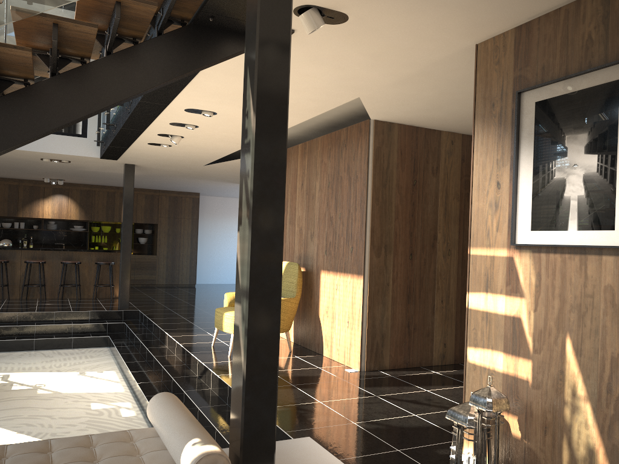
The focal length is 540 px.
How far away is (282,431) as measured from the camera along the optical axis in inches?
150

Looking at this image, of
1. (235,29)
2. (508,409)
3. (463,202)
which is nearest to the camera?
(508,409)

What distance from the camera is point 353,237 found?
5910mm

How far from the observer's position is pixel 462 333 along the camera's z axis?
6.29m

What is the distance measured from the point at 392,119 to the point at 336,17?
2618mm

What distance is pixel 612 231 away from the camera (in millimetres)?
2605

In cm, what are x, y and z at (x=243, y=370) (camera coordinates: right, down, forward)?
(-31, 61, 249)

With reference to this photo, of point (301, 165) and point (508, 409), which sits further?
point (301, 165)

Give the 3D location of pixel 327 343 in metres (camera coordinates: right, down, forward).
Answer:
(0.22, 1.23, 6.35)

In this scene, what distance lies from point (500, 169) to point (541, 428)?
1.52 meters

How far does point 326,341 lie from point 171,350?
226cm

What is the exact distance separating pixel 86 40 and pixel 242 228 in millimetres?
1325

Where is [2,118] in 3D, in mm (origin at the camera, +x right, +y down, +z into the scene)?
(-1651, -652, 2880)

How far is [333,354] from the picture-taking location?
622 centimetres

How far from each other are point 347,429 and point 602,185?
237 cm

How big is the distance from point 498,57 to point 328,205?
10.9 feet

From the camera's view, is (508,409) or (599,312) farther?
(508,409)

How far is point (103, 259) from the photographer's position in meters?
11.6

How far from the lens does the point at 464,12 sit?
10.1ft

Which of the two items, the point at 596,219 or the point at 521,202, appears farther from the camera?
the point at 521,202

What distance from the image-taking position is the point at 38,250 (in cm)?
1092

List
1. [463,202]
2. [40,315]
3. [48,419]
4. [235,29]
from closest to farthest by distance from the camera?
[235,29], [48,419], [463,202], [40,315]

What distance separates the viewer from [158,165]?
32.9 feet
